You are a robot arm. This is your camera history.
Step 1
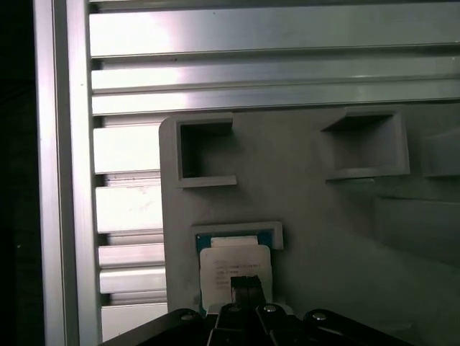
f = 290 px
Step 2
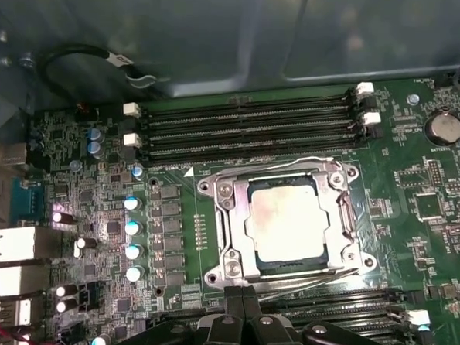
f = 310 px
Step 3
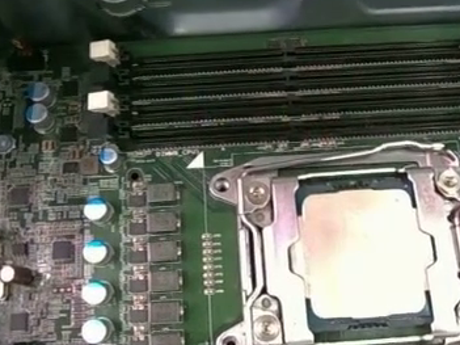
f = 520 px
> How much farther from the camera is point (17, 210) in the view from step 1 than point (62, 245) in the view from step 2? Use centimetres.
81.6 cm
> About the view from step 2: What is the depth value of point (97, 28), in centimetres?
about 14.5 cm
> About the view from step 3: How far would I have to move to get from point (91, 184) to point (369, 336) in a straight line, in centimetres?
about 11.3 cm
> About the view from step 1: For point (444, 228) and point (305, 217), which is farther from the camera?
point (305, 217)
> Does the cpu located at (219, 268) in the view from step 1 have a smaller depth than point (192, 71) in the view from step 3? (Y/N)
Y
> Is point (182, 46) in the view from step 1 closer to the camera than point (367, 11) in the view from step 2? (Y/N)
N
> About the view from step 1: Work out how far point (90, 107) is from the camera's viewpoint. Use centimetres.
about 19.4 cm
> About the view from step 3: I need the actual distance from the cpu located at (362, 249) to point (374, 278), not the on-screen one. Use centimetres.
about 1.0 cm
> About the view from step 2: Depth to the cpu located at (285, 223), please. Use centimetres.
about 18.1 cm
